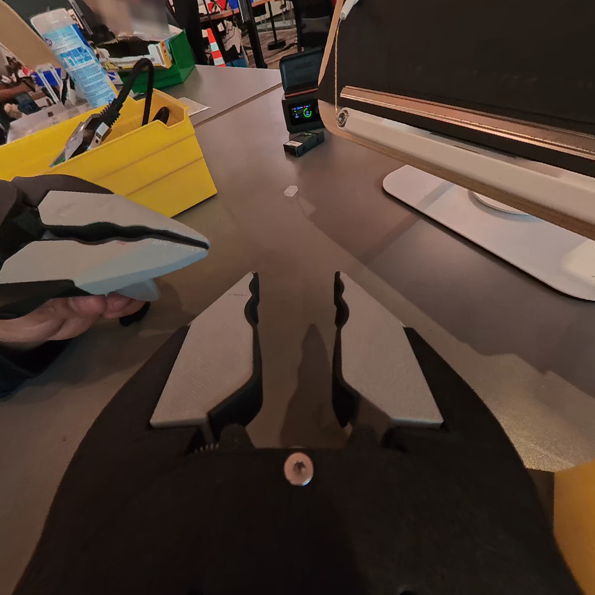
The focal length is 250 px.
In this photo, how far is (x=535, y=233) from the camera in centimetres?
20.6

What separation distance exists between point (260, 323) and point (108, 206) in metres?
0.126

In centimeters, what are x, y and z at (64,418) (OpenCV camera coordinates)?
(-18.2, 9.4, 19.5)

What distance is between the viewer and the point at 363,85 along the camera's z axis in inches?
7.81

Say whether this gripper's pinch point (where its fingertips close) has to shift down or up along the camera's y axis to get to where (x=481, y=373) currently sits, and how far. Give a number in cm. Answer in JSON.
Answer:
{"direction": "down", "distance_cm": 6.2}

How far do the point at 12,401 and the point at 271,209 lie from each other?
0.307 m

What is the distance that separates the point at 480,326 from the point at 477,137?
11.8 centimetres

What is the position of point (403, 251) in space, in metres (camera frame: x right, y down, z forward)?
(0.097, -0.042, 0.228)

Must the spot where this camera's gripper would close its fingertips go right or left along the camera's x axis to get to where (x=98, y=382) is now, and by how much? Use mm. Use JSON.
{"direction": "left", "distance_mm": 165}

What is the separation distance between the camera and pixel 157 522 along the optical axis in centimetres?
4.3

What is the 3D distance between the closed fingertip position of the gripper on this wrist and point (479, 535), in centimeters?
12.7

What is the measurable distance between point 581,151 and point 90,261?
0.237m

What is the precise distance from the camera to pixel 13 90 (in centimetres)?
198.5

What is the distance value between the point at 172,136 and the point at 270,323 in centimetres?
24.4

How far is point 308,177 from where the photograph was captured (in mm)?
336

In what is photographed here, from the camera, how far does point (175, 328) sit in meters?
0.227

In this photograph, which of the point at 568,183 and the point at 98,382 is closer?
the point at 568,183

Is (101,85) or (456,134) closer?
(456,134)

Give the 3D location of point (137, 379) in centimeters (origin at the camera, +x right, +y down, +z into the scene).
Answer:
(-4.7, 2.4, 7.2)

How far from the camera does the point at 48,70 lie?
1.265m

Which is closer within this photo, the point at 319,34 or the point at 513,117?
the point at 513,117

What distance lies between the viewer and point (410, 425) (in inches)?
2.44

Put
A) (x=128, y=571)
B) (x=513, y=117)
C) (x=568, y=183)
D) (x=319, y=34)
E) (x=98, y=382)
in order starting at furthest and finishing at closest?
(x=319, y=34), (x=98, y=382), (x=513, y=117), (x=568, y=183), (x=128, y=571)

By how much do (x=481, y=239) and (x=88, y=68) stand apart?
97.6cm

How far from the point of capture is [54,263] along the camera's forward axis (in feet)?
0.417

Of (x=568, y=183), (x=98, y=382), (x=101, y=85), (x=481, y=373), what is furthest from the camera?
(x=101, y=85)

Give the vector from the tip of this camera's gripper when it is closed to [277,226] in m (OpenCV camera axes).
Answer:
(-0.023, -0.068, 0.134)
